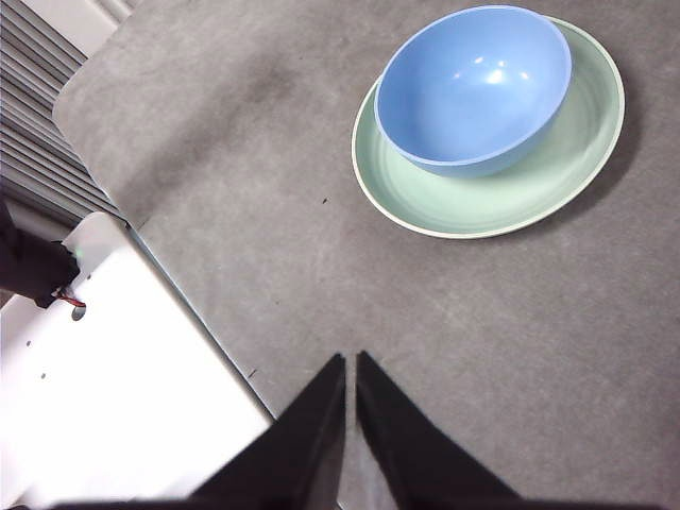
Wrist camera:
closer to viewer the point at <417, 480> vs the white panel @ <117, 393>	the point at <417, 480>
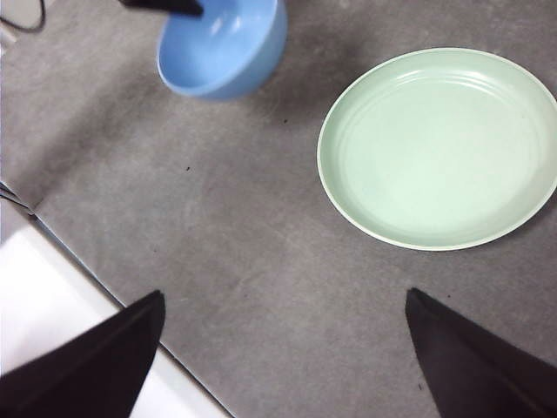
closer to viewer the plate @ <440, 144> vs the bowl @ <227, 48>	the plate
